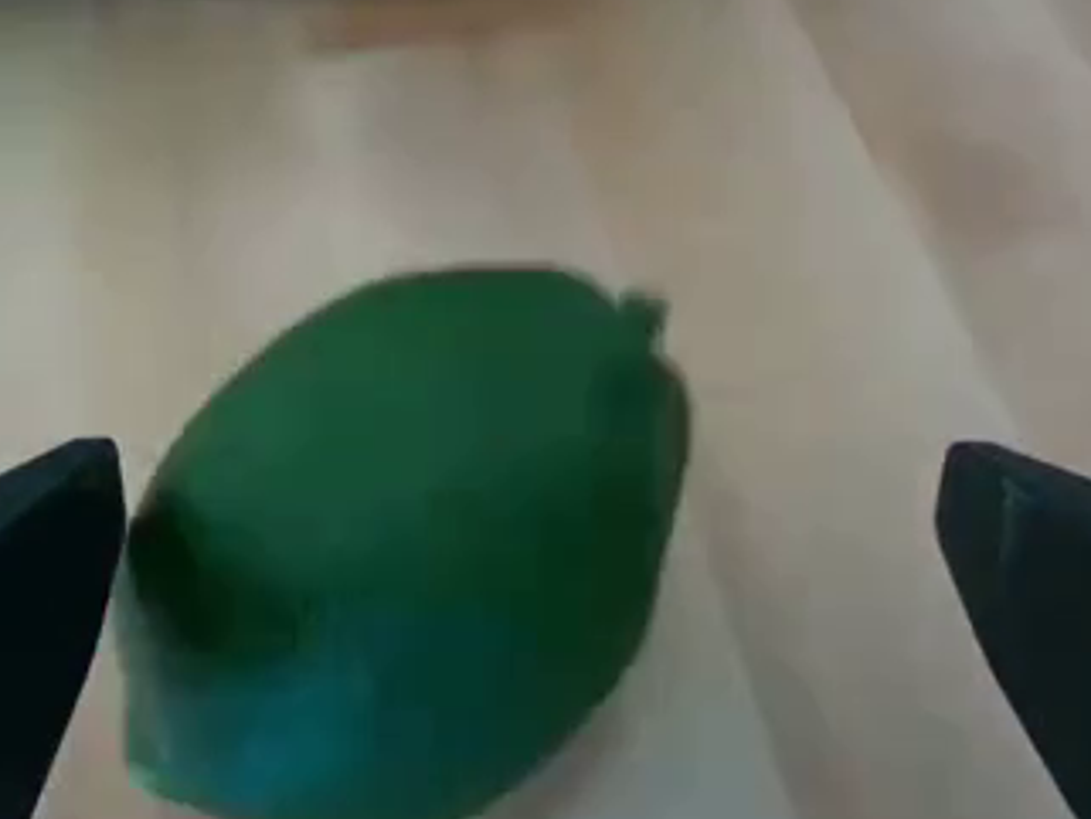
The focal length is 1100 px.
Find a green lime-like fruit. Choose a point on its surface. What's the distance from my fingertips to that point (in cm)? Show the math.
Where the fingertips would meet: pixel (540, 487), depth ≈ 11.0 cm
Green lime-like fruit: pixel (402, 535), depth ≈ 9.8 cm
Ahead = object depth - fingertip depth = 9.8 - 11.0 = -1.2 cm
Right of the fingertips ≈ -1.3 cm
Down from the fingertips ≈ 0.2 cm
Straight-line distance = √(ahead² + right² + down²) = √((-1.2)² + (-1.3)² + 0.2²) = 1.8 cm
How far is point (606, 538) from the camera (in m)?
0.108
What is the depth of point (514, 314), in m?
0.114
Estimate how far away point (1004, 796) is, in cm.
12.4
